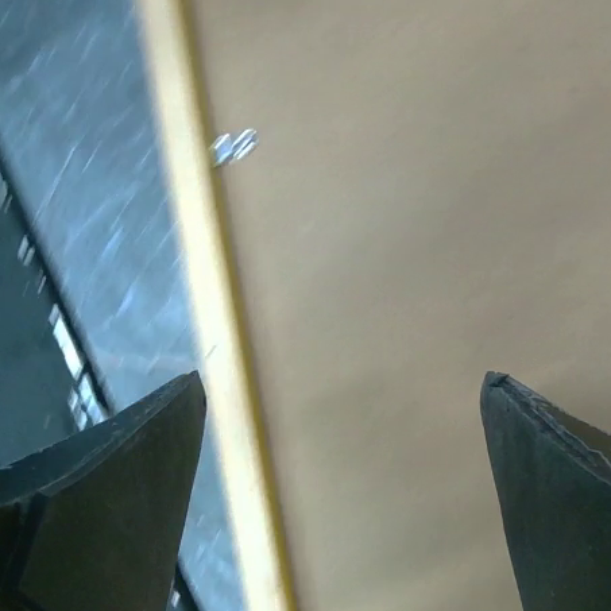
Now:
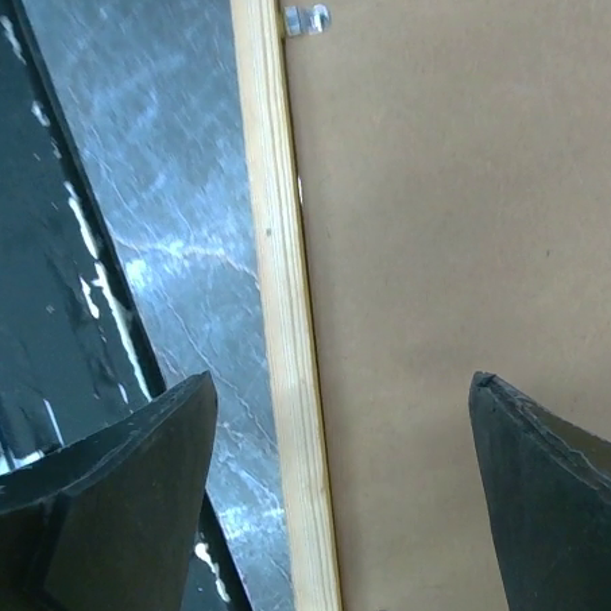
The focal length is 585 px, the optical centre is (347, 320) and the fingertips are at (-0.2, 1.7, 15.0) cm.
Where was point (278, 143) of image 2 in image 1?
[218, 263]
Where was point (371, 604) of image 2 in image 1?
out of view
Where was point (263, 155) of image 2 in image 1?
[206, 275]
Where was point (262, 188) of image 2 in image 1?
[206, 307]
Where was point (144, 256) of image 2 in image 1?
[120, 367]
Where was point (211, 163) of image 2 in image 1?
[168, 282]
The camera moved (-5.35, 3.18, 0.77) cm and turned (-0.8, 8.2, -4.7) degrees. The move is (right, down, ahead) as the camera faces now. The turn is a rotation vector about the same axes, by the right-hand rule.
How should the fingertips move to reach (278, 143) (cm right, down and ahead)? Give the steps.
In image 1: (218, 263)
Lens distortion: small
Corrected for the turn = (218, 263) rotated by (0.8, -8.2, 4.7) degrees = (132, 238)
Parallax in x = 132 - 278 = -146 px
Pixels from centre = 132 - 347 = -215 px
Depth = (focal length * move right - pixels from centre * move ahead) / parallax = (585 * (-5.35) - (-215) * 0.77) / (-146) = (-3129.75 - (-165.55)) / (-146) = -2964.2 / (-146) = 20.3 cm
Right of the camera = (x - centre x) * depth / focal length = (278 - 347) * 20.3 / 585 = -2.4 cm
Down from the camera = (y - centre y) * depth / focal length = (143 - 320) * 20.3 / 585 = -6.1 cm
Offset = (right, down, depth) - fingertips = (-2.4, -6.1, 20.3) - (-0.2, 1.7, 15.0) = (-2.2, -7.8, 5.3) cm
Between the fingers? no
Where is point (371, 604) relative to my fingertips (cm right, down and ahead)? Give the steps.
In image 1: out of view, so can't triangulate
Depth ≈ 20.4 cm
Right of the camera = (x - centre x) * depth / focal length = (371 - 347) * 20.4 / 585 = 0.8 cm
Down from the camera = (y - centre y) * depth / focal length = (604 - 320) * 20.4 / 585 = 9.9 cm
Offset = (right, down, depth) - fingertips = (0.8, 9.9, 20.4) - (-0.2, 1.7, 15.0) = (1.0, 8.2, 5.4) cm
Between the fingers? no
